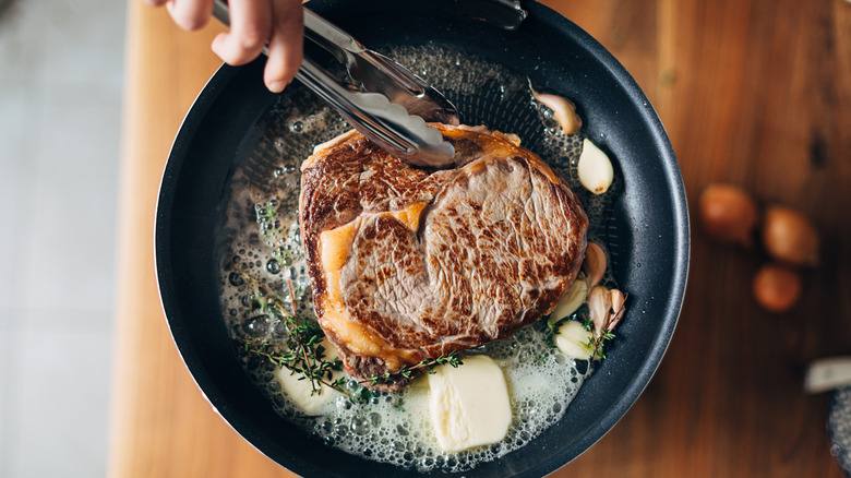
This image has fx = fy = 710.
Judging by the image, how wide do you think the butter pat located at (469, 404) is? approximately 0.045 m
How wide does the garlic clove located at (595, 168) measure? approximately 0.019 m
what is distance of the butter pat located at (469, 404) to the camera approximately 0.389 m
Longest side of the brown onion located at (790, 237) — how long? approximately 0.041 m
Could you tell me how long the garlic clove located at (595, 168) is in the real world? approximately 0.033 m
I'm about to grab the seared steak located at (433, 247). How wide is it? approximately 0.117 m
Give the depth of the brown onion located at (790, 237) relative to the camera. approximately 0.394 m
